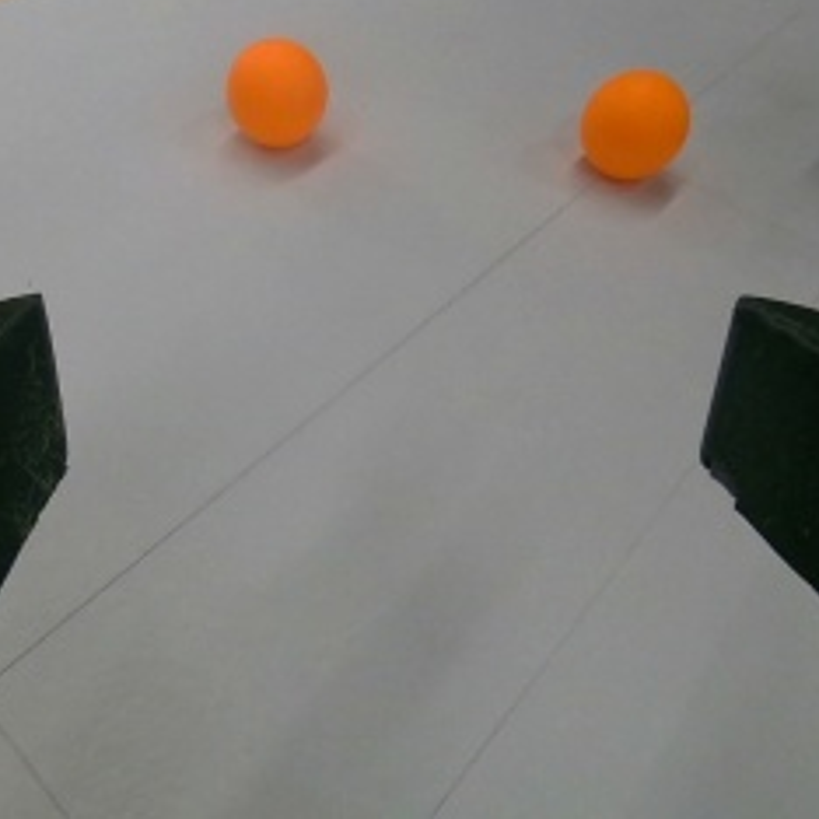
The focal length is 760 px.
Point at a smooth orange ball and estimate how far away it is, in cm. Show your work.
Location: (278, 75)
Edge pixels: (278, 40), (278, 145)
Apparent size = 145 − 40 = 105 px
Real size ≈ 3.9 cm
Distance = focal length × real size ÷ apparent size = 760 × 3.9 ÷ 105 = 28.2 cm
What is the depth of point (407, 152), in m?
0.314
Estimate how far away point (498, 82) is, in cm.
35.1
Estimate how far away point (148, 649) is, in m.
0.181
